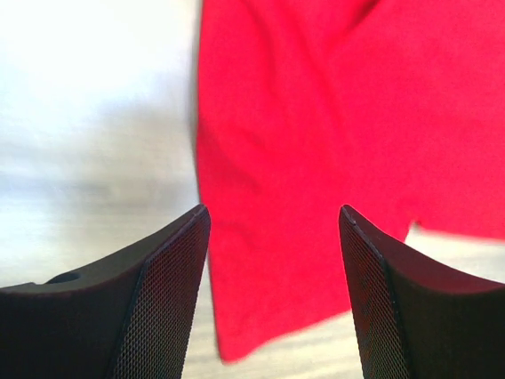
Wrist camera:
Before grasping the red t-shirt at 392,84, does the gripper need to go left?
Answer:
no
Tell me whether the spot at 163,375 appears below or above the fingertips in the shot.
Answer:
below
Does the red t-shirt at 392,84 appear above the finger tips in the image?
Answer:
yes
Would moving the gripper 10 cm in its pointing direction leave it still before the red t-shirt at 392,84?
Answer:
yes
